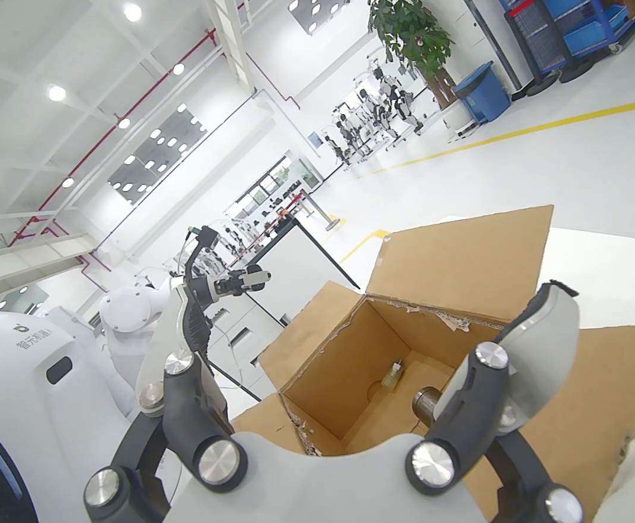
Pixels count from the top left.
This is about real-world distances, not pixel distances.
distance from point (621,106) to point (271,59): 5.8 m
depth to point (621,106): 1.6 m
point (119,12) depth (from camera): 3.7 m
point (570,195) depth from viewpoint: 1.4 m
